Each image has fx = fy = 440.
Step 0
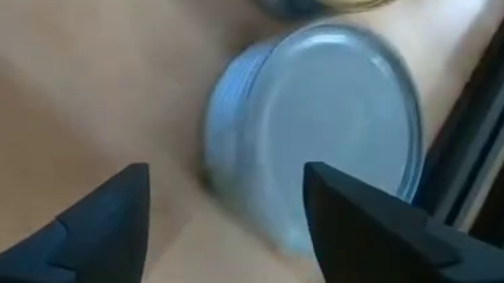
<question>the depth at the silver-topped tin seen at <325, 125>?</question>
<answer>Roughly 16.3 centimeters.</answer>
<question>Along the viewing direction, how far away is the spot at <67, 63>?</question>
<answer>Roughly 14.2 centimeters.</answer>
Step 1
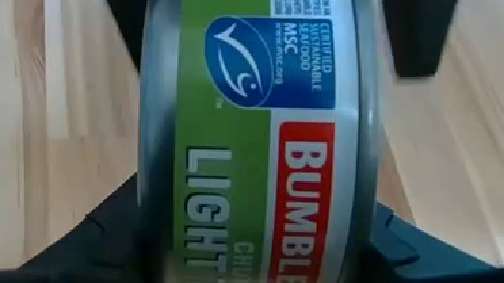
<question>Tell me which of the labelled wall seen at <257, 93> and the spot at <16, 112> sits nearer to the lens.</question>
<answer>The labelled wall seen at <257, 93>.</answer>
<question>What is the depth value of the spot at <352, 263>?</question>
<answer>Roughly 7.2 centimeters.</answer>
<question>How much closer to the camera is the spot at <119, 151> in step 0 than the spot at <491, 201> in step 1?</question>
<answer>10.5 centimeters.</answer>
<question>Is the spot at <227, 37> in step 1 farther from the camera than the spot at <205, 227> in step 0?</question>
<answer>No.</answer>
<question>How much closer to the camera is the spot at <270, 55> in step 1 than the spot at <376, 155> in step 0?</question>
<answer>11.3 centimeters.</answer>
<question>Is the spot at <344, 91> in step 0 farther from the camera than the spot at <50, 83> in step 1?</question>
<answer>No.</answer>
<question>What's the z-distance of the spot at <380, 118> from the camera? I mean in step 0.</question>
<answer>Roughly 17.6 centimeters.</answer>
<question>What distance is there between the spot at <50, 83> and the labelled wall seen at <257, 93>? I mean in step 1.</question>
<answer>Roughly 16.9 centimeters.</answer>
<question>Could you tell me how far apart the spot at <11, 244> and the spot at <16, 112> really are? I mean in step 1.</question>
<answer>Roughly 5.9 centimeters.</answer>
